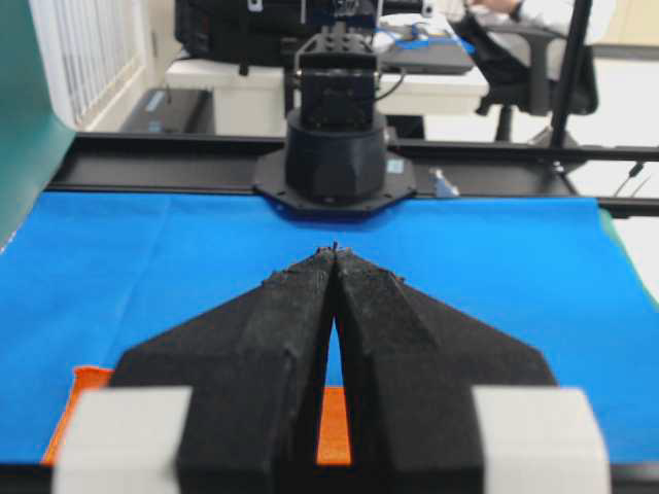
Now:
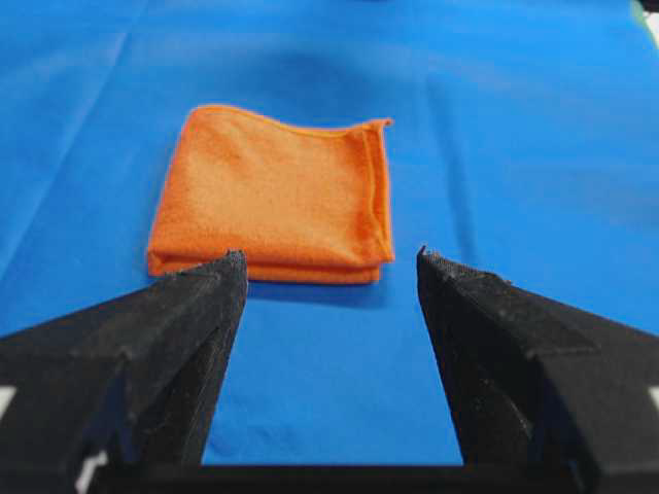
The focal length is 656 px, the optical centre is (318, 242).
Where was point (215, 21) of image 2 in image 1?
[213, 265]
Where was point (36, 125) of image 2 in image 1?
[46, 395]
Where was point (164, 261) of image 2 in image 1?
out of view
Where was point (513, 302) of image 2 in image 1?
on the gripper
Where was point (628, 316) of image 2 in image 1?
out of view
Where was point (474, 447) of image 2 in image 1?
on the gripper
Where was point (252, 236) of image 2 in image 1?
out of view
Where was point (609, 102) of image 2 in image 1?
[588, 320]
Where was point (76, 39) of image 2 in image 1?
[85, 297]
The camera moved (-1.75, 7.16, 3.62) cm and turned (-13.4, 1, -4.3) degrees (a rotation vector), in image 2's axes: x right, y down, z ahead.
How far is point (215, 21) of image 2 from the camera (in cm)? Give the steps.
Same point in image 1: (213, 265)
Lens distortion: small
Without the rotation = (213, 265) rotated by (13.4, -1, 4.3) degrees = (203, 101)
Disparity in y = 101 - 21 = 80 px
Pixels from centre = 101 - 242 = -141 px
Depth = (focal length × move down - pixels from centre × move ahead) / disparity = (656 × 7.16 - (-141) × 3.62) / 80 = (4696.96 - (-510.42)) / 80 = 5207.38 / 80 = 65.1 cm
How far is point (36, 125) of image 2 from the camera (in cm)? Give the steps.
Same point in image 1: (46, 395)
Lens distortion: small
Without the rotation = (46, 395) rotated by (13.4, -1, 4.3) degrees = (34, 219)
Disparity in y = 219 - 125 = 94 px
Pixels from centre = 219 - 242 = -23 px
Depth = (focal length × move down - pixels from centre × move ahead) / disparity = (656 × 7.16 - (-23) × 3.62) / 94 = (4696.96 - (-83.26)) / 94 = 4780.22 / 94 = 50.9 cm
